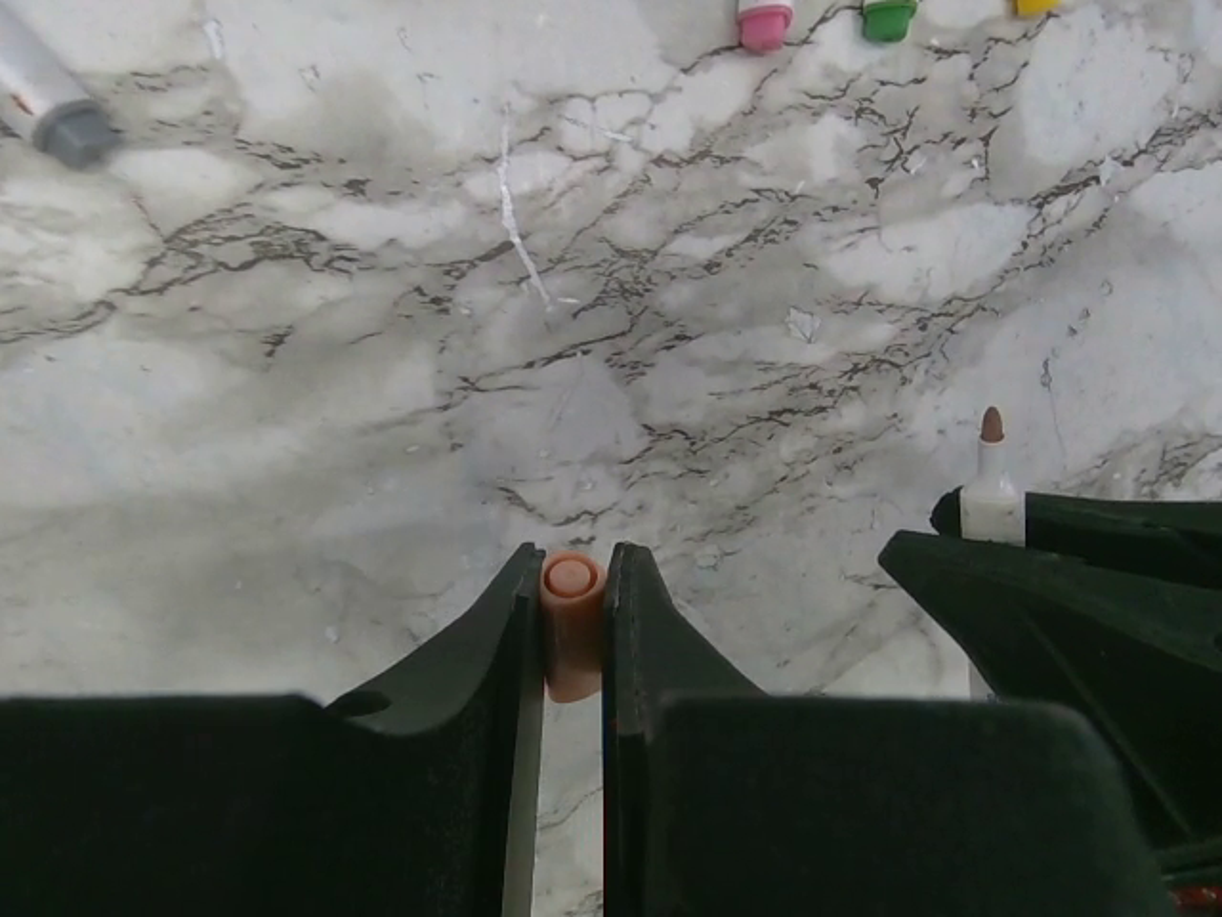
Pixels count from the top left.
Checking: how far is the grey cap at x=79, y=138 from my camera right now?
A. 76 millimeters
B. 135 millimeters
B. 135 millimeters
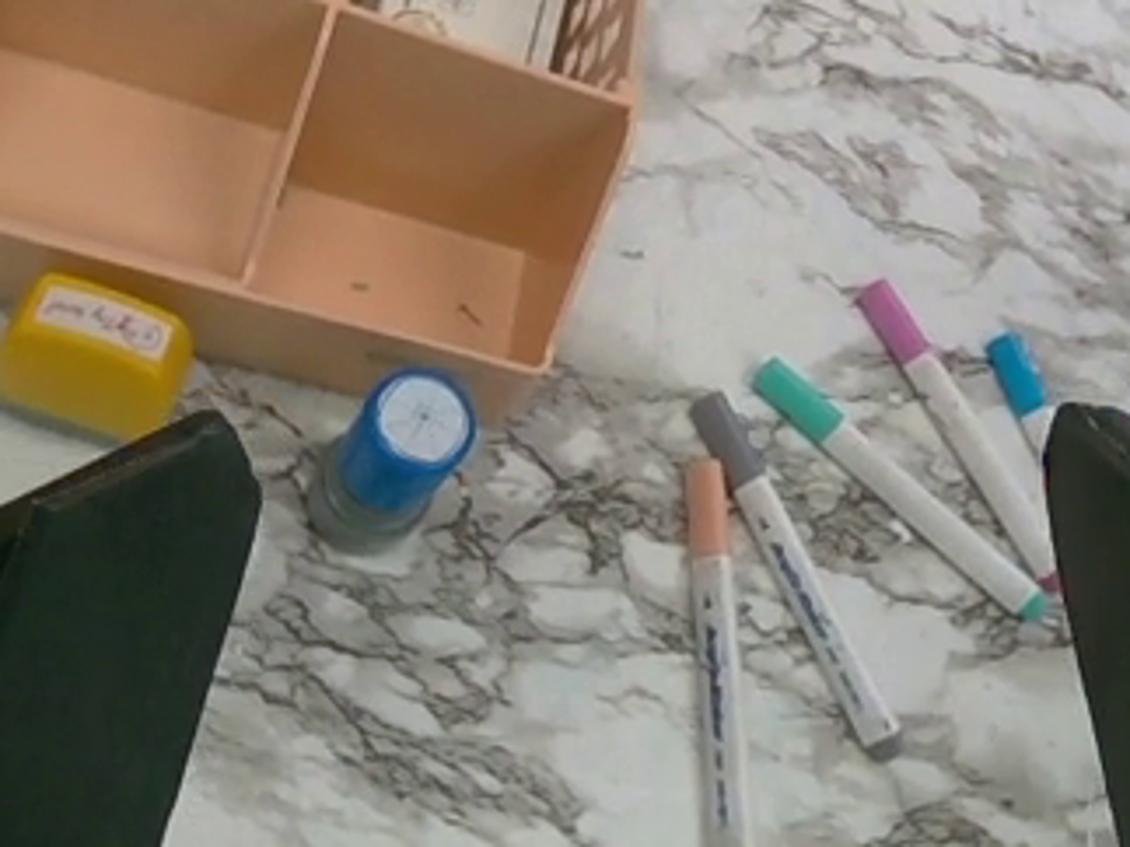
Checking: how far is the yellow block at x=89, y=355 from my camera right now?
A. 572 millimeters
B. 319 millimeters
B. 319 millimeters
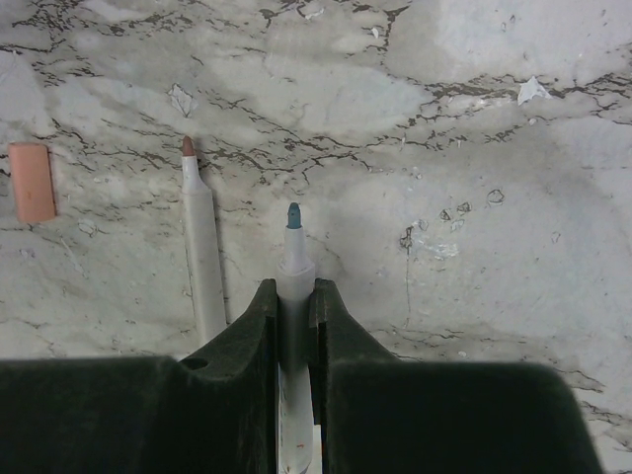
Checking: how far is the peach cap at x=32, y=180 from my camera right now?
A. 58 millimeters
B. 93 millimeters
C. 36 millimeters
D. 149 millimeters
D. 149 millimeters
